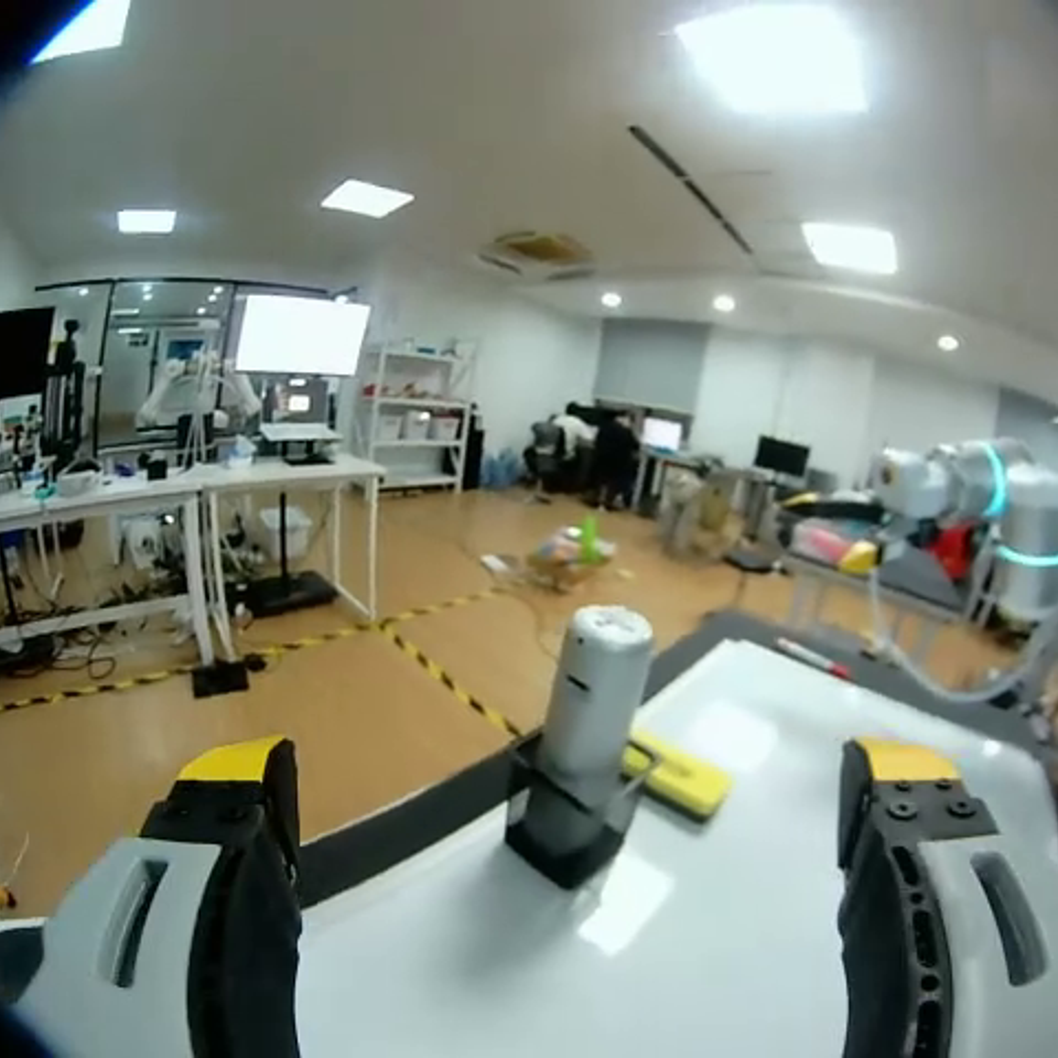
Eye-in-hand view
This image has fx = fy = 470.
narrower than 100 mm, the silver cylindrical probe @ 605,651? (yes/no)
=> yes
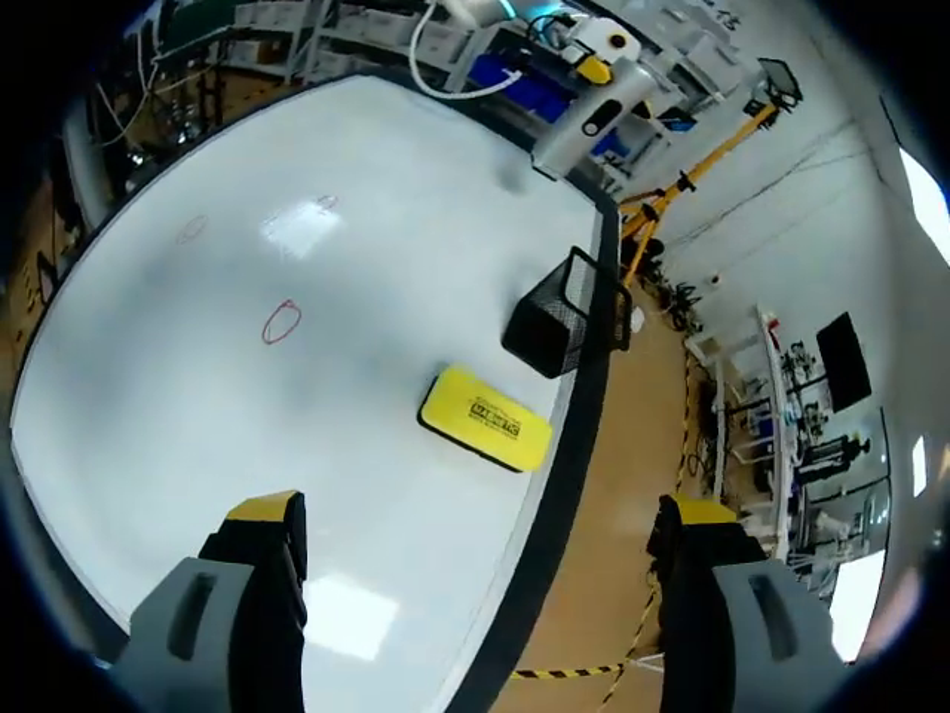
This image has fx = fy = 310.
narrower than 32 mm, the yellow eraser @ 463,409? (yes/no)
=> no
